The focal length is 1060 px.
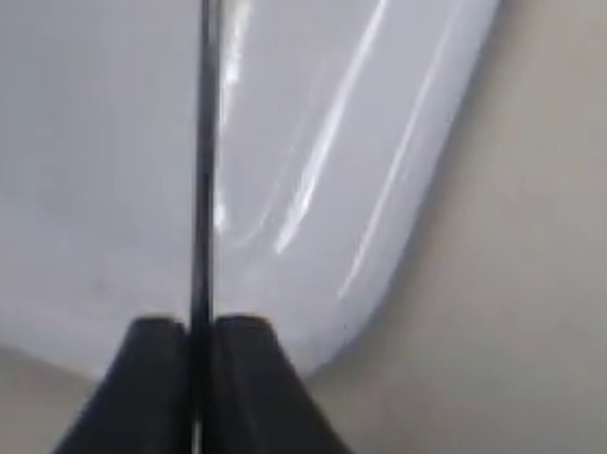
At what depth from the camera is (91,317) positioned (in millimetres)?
164

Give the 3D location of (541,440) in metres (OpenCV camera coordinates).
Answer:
(0.040, 0.035, 0.190)

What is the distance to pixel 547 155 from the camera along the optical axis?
186 mm

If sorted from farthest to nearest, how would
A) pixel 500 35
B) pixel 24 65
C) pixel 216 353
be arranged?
pixel 500 35 > pixel 24 65 > pixel 216 353

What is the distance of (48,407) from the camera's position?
0.551 feet

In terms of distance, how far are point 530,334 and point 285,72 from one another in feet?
0.20

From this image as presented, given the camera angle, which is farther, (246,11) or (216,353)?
(246,11)

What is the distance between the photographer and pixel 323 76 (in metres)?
0.17

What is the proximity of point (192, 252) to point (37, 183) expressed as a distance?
27 millimetres

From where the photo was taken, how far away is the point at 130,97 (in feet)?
0.54

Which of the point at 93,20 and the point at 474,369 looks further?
the point at 474,369

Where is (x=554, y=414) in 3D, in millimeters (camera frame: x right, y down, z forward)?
(42, 31, 190)

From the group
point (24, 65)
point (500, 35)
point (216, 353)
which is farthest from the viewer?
point (500, 35)

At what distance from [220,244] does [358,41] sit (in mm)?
40

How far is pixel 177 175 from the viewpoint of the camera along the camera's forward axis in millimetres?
168

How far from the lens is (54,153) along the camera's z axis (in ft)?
0.54

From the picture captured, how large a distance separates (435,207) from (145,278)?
0.05 m

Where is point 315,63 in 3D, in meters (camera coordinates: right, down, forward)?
(0.002, -0.027, 0.173)

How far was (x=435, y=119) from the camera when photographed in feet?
0.57

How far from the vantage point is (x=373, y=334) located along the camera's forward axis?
18.1cm

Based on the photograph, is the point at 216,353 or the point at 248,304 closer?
the point at 216,353
